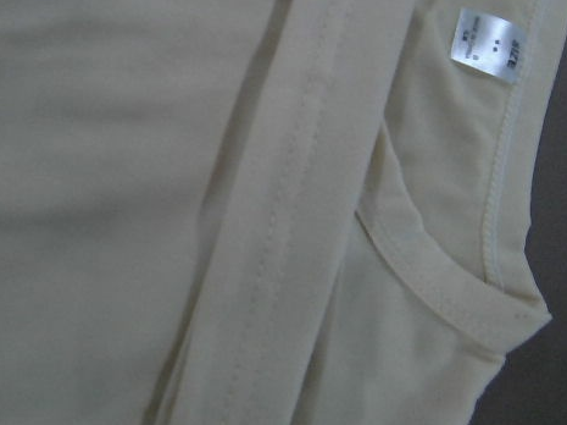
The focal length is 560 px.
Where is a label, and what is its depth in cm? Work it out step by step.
Pixel: (484, 44)
Endpoints: (481, 71), (495, 14)
Span in pixels = sqrt((495 - 481)^2 + (71 - 14)^2) = 59 px
Real span: about 2.1 cm
Distance from the camera = focal length * real span / span in pixels = 560 * 2.1 / 59 = 19.9 cm
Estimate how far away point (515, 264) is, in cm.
18.8
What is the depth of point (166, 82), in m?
0.164
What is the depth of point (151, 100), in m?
0.163
